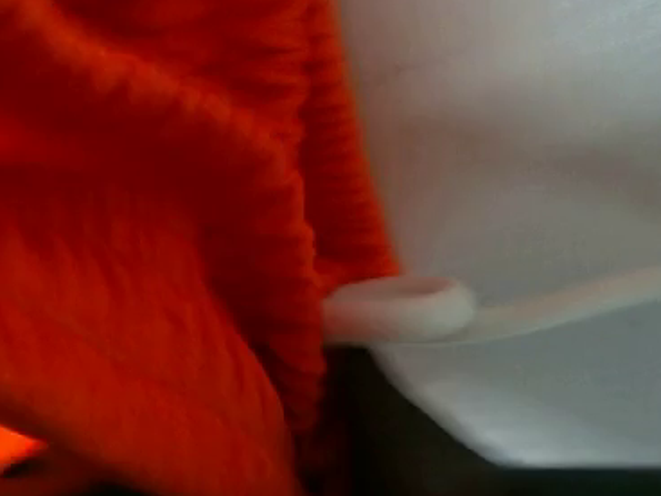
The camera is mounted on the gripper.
Question: Less than 20 cm from the camera: is that where the gathered waistband at (45, 141) is? (Y/N)
Answer: Y

Question: Quick one: depth of the white drawstring at (600, 292)? Use a full sentence.
Answer: Looking through the camera, the white drawstring at (600, 292) is about 11.8 cm away.

Question: What's the distance to pixel (658, 381) from the camera position? Use a full sentence.
Answer: The distance from the camera to pixel (658, 381) is 12.3 cm.

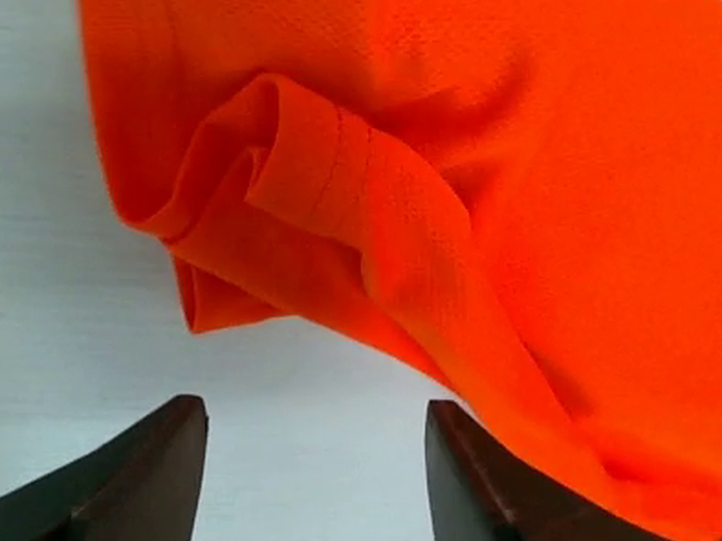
Question: Less than 10 cm from the camera: is that where pixel (688, 220) is? (Y/N)
Answer: N

Question: Quick one: depth of the shorts at (590, 217)? Use a full sentence.
Answer: Looking through the camera, the shorts at (590, 217) is about 19.6 cm away.

Question: What's the distance to pixel (288, 474) from the camera position? Use a full sentence.
Answer: The distance from the camera to pixel (288, 474) is 26.0 cm.

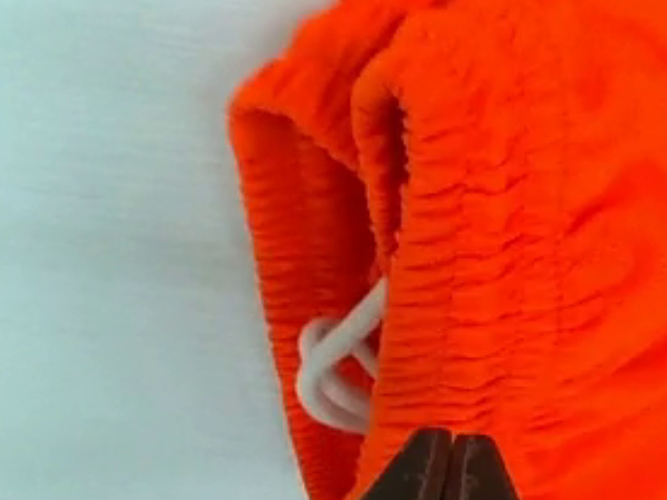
Question: Less than 60 cm from the camera: is that where pixel (138, 100) is? (Y/N)
Answer: Y

Question: Quick one: depth of the white drawstring at (322, 356)? Use a full sentence.
Answer: Looking through the camera, the white drawstring at (322, 356) is about 24.6 cm away.

Question: What's the distance to pixel (404, 27) from the camera position? Use a full sentence.
Answer: The distance from the camera to pixel (404, 27) is 22.2 cm.

